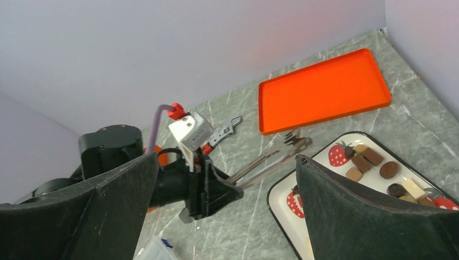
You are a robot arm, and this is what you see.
Query: If you measured the orange tray at (333, 89) with a tape, what would you get along its longest side? [m]
Result: 0.325 m.
Query: Along the viewing direction, how far away is the orange tray at (333, 89)? [m]
Result: 0.621 m.
Query: What's the as-the-crow-flies distance from the orange tray at (333, 89) to the red-handled wrench at (235, 121)? [m]
Result: 0.291 m.
